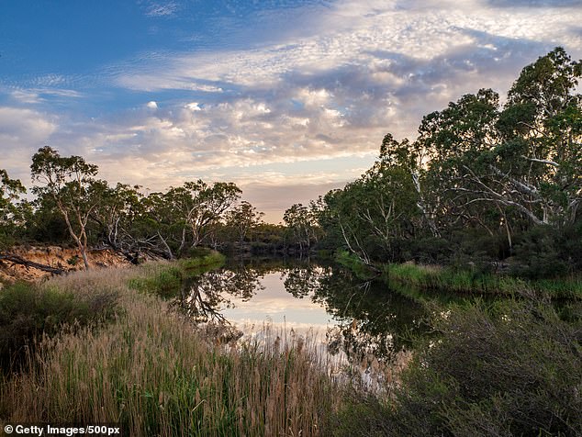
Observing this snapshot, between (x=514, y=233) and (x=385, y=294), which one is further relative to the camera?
(x=514, y=233)

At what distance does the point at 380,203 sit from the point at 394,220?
9.29ft

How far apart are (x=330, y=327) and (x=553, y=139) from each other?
62.8 feet

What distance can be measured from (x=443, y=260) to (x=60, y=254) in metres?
31.1

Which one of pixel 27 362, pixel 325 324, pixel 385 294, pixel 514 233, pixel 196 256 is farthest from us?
pixel 196 256

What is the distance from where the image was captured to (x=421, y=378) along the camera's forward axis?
11.1 ft

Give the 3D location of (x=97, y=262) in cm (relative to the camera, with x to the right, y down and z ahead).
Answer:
(-1762, 398, 4022)

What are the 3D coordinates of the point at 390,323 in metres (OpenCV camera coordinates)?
(4.17, 4.41, 18.48)

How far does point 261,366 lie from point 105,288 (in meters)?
7.91

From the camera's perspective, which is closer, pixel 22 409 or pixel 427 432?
pixel 427 432

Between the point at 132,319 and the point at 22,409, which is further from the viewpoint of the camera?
the point at 132,319

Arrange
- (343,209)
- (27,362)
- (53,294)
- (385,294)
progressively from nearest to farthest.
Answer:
(27,362) → (53,294) → (385,294) → (343,209)

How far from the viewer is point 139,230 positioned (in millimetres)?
54812

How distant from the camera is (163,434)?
18.0 feet

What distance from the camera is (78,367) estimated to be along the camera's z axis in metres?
6.93

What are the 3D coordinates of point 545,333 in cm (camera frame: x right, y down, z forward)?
(189, 86, 328)

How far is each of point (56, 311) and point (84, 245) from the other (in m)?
26.7

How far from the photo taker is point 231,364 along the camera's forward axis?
7.35 m

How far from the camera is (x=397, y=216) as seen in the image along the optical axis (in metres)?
44.2

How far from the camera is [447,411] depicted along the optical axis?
2.80 meters

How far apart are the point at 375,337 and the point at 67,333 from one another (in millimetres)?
10367

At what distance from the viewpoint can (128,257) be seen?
138ft

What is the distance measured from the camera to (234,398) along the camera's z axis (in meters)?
6.23
